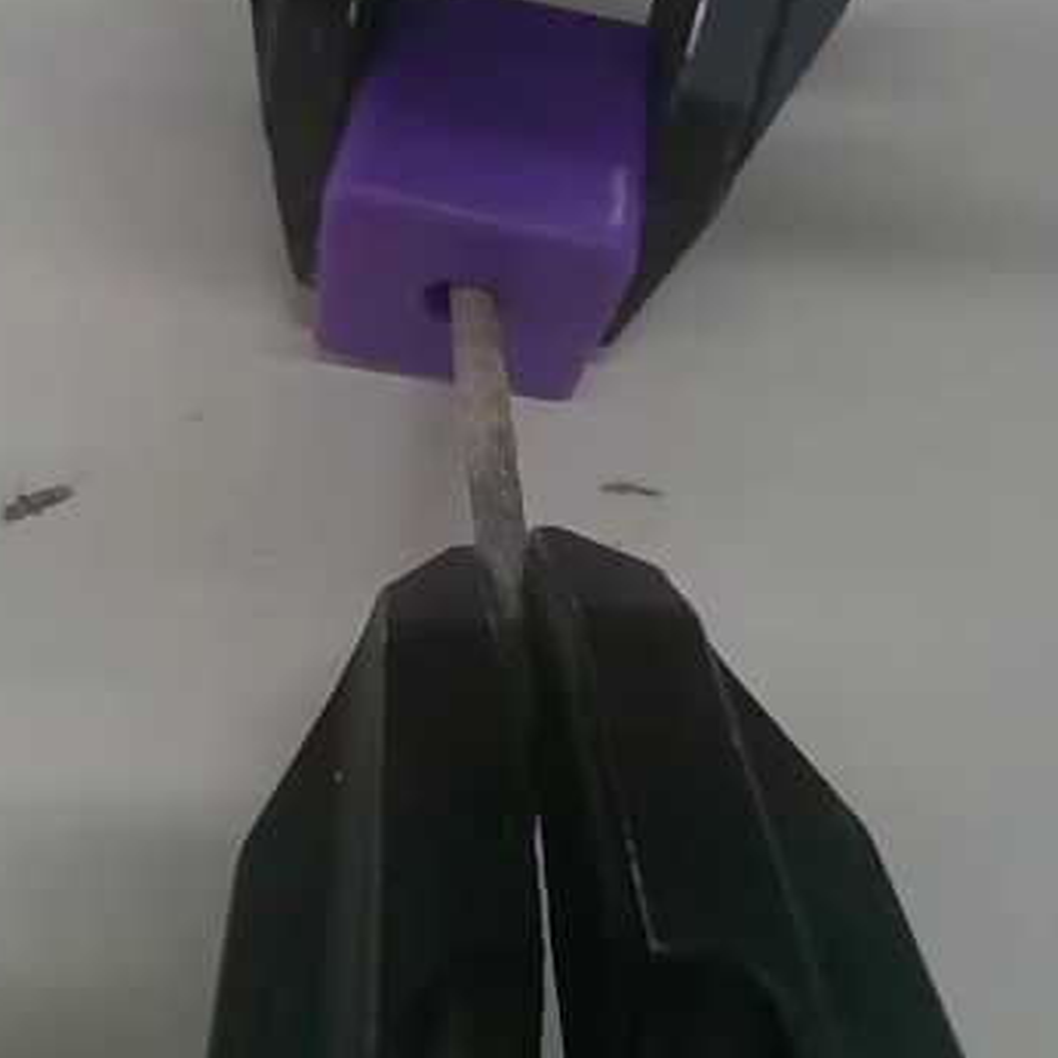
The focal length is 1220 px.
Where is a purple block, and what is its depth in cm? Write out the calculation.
Location: (484, 235)
Edge pixels: (338, 161), (639, 221)
Apparent size = √((639 - 338)² + (221 - 161)²) = 307 px
Physical size ≈ 2.8 cm
Distance from the camera = focal length × physical size / apparent size = 1220 × 2.8 / 307 = 11.1 cm
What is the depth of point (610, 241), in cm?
11.0
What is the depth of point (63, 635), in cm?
11.6
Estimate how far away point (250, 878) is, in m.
0.066
